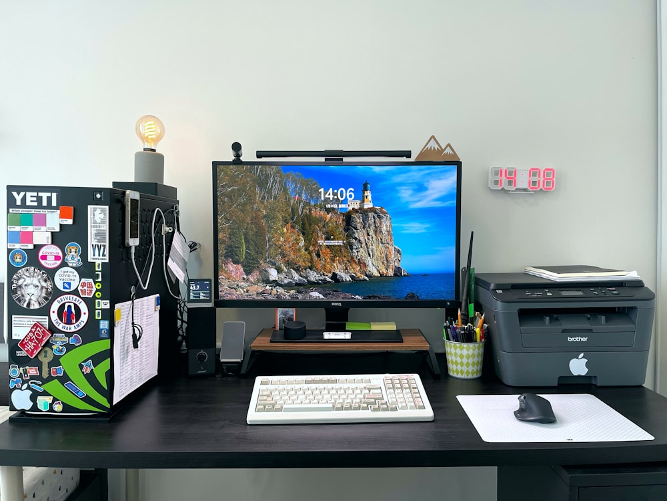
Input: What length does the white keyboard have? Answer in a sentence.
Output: The actual length of the white keyboard is close to 0.4 meters.
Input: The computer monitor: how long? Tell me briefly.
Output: Along its longest axis, the computer monitor measures 0.7 meters.
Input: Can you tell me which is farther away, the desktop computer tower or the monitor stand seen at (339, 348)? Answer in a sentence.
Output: Of the two, the desktop computer tower and the monitor stand seen at (339, 348), the farther is the monitor stand.
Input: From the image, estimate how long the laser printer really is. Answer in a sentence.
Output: The maximum extent of the laser printer is roughly 0.4 meters.
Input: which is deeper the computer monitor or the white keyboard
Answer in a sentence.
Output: As for the computer monitor and the white keyboard, the farther away is the computer monitor.
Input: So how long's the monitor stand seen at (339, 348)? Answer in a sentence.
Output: Physically, the monitor stand seen at (339, 348) is about 0.5 meters in length.
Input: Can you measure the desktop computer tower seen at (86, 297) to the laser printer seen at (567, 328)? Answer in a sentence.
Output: The direct distance between the desktop computer tower seen at (86, 297) and the laser printer seen at (567, 328) works out to 1.1 meters.
